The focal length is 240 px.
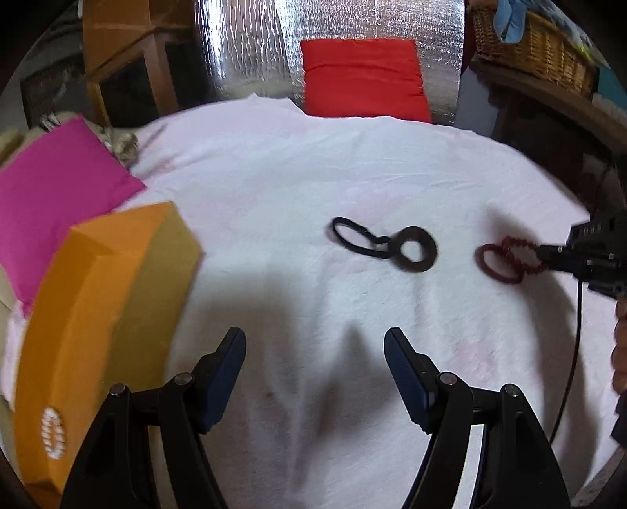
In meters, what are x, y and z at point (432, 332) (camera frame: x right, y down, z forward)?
(0.085, 0.045, 0.152)

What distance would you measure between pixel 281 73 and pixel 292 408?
1.007m

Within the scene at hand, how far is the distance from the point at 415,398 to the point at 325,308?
0.355ft

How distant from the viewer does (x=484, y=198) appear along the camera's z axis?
0.829 ft

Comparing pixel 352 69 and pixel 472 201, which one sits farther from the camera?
pixel 352 69

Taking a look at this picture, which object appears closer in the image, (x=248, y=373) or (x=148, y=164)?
(x=248, y=373)

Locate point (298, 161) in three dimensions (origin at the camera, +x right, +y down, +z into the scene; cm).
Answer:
(-2.2, -16.3, 33.9)

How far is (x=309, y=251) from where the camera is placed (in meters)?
0.215

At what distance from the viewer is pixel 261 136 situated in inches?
17.47

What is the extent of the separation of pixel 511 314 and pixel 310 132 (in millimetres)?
471

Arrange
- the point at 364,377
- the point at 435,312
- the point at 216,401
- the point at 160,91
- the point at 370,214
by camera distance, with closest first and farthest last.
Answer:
the point at 216,401 → the point at 364,377 → the point at 435,312 → the point at 370,214 → the point at 160,91

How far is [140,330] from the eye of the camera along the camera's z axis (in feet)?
0.409

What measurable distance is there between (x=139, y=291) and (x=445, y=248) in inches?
9.83

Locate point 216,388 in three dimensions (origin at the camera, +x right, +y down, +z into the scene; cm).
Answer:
(-3.5, 4.3, 7.4)

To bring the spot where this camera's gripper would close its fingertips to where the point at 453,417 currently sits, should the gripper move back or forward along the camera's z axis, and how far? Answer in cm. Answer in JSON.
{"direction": "back", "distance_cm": 7.7}

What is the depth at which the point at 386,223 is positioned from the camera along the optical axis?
22.6cm

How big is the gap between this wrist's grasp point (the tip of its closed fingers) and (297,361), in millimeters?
35

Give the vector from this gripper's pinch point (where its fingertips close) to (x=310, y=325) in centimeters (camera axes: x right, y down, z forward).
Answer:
(-0.1, 0.6, 3.7)

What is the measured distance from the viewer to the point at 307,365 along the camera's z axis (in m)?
0.148

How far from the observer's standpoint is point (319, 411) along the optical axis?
127 mm

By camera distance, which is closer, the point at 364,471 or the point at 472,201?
the point at 364,471

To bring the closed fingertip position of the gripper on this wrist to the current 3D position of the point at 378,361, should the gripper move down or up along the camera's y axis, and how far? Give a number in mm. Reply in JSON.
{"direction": "down", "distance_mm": 26}

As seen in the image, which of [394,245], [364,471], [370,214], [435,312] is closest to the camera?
[364,471]

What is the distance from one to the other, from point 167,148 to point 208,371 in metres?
0.569

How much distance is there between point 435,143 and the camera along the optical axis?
0.381m

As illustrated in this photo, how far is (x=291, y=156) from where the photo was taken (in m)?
0.356

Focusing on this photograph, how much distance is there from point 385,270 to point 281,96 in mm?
911
